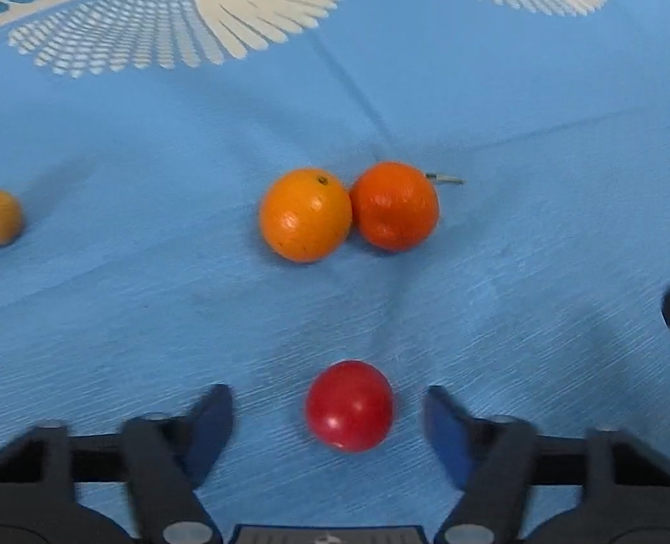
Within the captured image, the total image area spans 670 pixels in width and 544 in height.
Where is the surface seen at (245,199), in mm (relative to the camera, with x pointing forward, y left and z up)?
(208, 40, 32)

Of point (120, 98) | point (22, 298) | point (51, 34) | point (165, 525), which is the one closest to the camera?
point (165, 525)

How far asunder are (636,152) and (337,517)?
0.260 m

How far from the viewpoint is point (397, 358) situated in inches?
6.98

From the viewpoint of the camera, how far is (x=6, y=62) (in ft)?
0.804

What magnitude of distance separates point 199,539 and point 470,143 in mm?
224

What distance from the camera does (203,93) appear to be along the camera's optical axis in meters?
0.237

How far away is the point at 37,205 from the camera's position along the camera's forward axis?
20.1 cm

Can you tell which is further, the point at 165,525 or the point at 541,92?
the point at 541,92

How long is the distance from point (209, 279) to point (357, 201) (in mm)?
67

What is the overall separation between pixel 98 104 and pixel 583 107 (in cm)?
28.9

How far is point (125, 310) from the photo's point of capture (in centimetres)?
18.0

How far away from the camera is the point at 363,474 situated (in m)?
0.155

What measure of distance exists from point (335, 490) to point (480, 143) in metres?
0.181

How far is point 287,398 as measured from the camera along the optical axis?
0.168 metres

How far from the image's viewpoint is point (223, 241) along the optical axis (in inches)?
7.77

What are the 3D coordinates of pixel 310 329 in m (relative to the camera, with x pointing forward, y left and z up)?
(0.182, 0.009, -0.022)

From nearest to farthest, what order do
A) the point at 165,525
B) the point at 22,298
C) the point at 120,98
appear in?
the point at 165,525
the point at 22,298
the point at 120,98

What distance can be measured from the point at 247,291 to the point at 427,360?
0.075 metres

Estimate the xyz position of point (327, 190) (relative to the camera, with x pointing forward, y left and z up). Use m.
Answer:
(0.183, 0.003, 0.031)

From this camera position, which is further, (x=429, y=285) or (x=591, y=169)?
(x=591, y=169)

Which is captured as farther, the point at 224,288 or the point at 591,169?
the point at 591,169

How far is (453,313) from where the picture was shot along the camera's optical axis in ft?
0.614
